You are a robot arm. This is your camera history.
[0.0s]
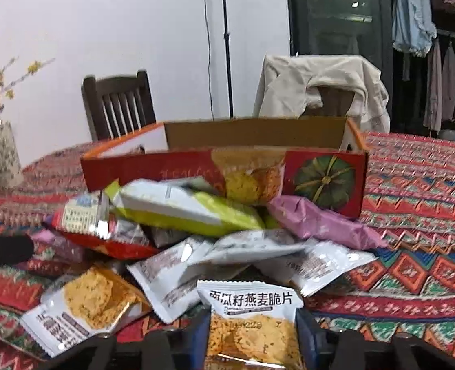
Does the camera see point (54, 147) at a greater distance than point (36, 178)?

yes

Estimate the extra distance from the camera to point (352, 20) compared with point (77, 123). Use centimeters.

83.1 centimeters

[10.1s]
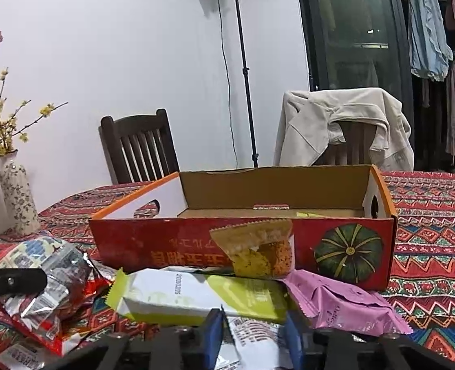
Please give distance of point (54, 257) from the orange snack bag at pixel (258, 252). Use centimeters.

16.6 centimeters

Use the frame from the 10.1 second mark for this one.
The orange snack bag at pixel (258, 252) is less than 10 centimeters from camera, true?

no

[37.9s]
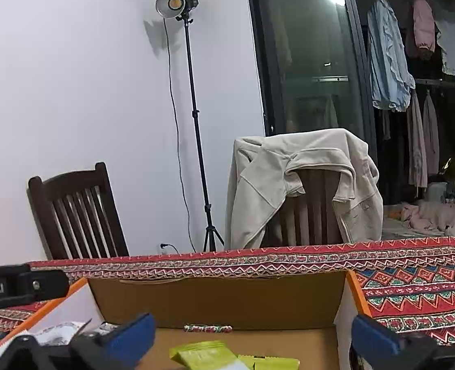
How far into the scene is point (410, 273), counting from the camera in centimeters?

37.5 centimeters

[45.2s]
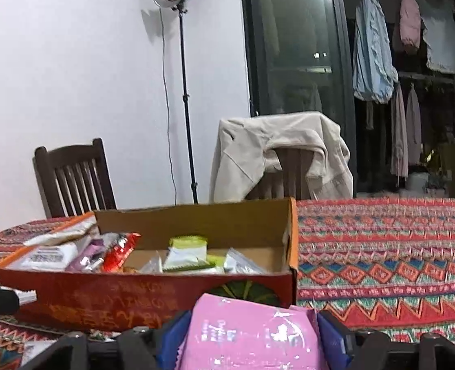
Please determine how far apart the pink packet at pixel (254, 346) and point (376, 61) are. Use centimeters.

266.8 centimeters

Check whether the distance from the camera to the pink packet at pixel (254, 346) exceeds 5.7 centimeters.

yes

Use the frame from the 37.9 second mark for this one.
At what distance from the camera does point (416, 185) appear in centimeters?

262.9 centimeters

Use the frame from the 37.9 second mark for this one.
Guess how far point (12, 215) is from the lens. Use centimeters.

72.2 centimeters

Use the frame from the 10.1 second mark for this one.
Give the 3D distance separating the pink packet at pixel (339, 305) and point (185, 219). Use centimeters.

15.9 centimeters

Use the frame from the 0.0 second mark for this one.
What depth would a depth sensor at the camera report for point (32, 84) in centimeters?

75.2 centimeters

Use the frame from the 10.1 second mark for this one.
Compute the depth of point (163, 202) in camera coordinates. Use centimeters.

48.2 centimeters

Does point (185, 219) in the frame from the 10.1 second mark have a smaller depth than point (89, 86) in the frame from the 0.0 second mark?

yes

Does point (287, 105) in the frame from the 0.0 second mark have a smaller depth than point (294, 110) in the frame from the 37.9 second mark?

yes

